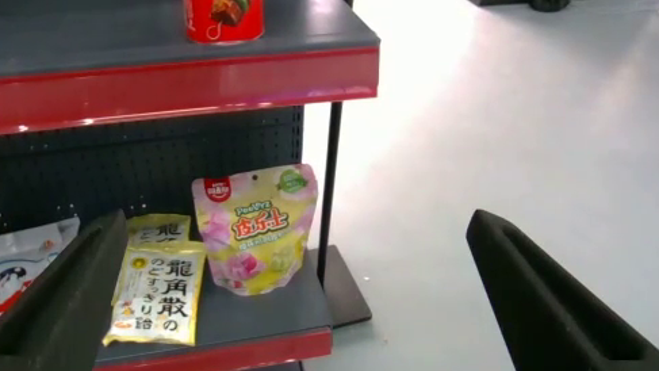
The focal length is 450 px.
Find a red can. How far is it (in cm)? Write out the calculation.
Position in the image: (225, 19)
Edge pixels: (186, 20), (263, 20)
Apparent size = 263 - 186 = 77 px
Real size ≈ 6.2 cm
Depth = focal length · real size / apparent size = 450 · 6.2 / 77 = 36.2 cm
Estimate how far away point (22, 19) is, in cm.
42.2
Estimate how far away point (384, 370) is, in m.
1.244
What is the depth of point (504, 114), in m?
2.096
